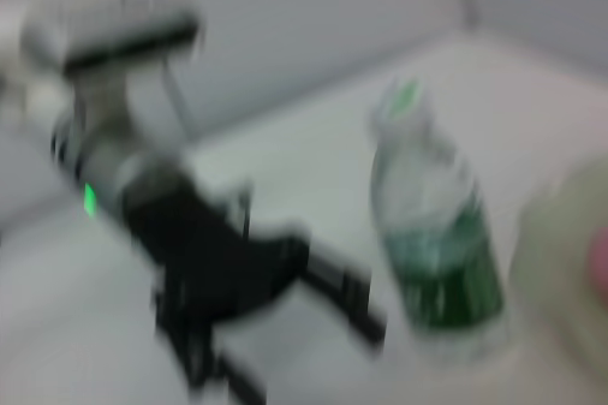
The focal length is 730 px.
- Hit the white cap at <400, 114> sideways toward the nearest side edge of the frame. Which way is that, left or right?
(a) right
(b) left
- (a) right
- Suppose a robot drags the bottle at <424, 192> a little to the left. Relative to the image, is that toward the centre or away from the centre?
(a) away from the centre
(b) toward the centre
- (b) toward the centre
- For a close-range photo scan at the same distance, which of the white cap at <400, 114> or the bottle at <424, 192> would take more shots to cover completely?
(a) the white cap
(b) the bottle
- (b) the bottle
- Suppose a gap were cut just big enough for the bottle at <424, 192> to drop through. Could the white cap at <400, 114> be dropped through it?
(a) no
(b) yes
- (b) yes
